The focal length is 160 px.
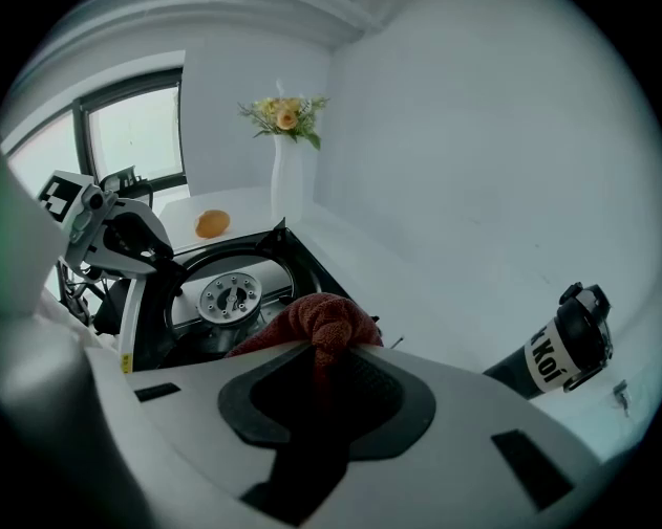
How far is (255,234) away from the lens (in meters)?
0.226

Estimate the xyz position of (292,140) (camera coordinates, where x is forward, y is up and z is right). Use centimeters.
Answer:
(30.8, 29.1, -9.0)

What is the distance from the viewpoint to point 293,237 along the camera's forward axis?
0.236 metres

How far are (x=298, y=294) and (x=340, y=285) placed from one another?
4.9cm

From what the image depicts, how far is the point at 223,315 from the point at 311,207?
523 mm

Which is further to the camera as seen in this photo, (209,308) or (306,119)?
(306,119)

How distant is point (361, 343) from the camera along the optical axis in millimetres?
101

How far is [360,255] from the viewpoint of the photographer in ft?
1.266

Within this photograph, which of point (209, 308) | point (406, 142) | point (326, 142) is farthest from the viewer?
point (326, 142)

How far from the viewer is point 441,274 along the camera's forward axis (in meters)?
0.697

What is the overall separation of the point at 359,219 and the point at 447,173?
61.3 centimetres

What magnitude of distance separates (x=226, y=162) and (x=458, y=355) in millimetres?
1417

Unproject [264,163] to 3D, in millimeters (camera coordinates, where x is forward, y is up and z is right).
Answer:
(979, 733, -478)

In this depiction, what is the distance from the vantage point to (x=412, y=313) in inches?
10.69

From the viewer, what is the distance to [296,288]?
161mm

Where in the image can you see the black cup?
[560, 348]

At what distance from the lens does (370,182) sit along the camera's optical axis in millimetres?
893
